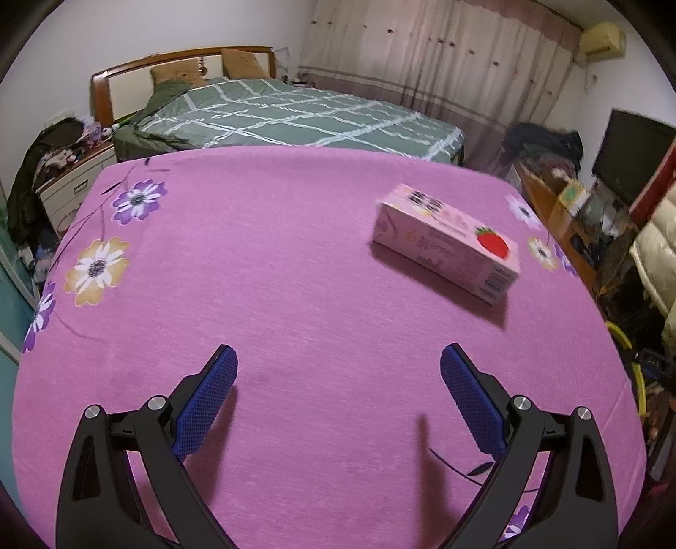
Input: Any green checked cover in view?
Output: Yes.
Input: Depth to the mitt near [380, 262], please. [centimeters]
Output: I'd need a view that shows the mitt, and this one doesn't.
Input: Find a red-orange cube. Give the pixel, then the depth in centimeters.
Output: I don't see the red-orange cube anywhere in the frame.
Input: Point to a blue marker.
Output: I can't answer that: there isn't a blue marker in the photo.
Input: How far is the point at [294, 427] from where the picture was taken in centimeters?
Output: Maybe 11.2 cm.
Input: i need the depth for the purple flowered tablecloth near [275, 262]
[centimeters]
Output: It's 18.1 cm away.
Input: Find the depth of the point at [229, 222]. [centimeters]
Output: Maybe 20.1 cm.
